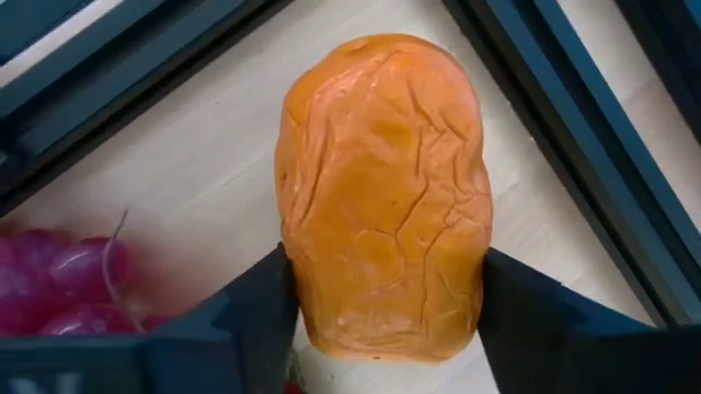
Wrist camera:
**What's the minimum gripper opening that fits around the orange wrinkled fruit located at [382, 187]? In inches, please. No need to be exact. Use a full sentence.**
The width of the orange wrinkled fruit located at [382, 187] is 2 inches.

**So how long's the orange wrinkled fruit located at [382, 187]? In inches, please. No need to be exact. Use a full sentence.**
A ruler laid along the orange wrinkled fruit located at [382, 187] would read about 3 inches.

